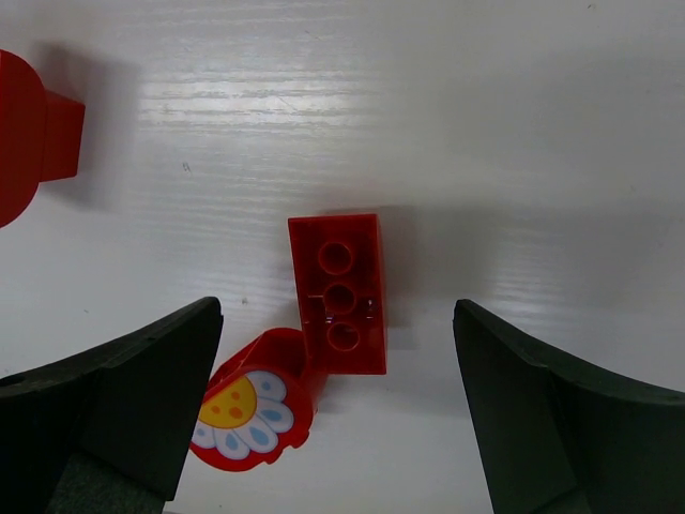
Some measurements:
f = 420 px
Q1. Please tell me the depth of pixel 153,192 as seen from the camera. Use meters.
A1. 0.177

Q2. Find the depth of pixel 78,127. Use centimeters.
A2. 17.1

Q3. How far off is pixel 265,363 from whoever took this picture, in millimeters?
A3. 162

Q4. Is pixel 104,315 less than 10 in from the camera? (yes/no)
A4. Yes

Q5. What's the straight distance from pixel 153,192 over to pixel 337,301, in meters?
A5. 0.092

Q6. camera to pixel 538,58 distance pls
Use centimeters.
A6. 14.0

